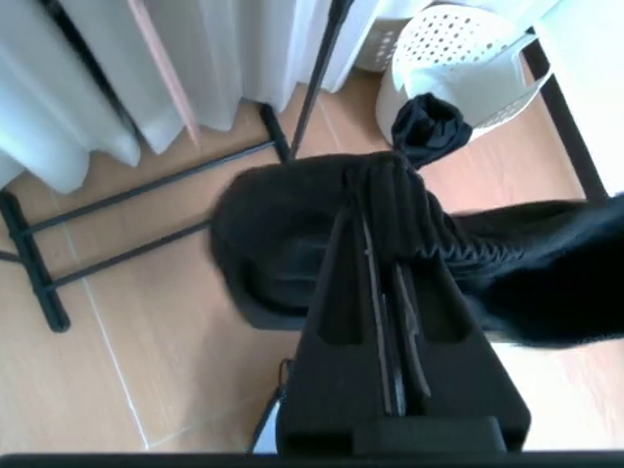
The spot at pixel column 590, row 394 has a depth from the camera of 1.4 m.
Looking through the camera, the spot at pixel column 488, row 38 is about 1.3 m away.
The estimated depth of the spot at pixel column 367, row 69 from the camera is 1.4 m.
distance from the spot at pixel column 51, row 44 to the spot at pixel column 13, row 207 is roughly 0.7 m
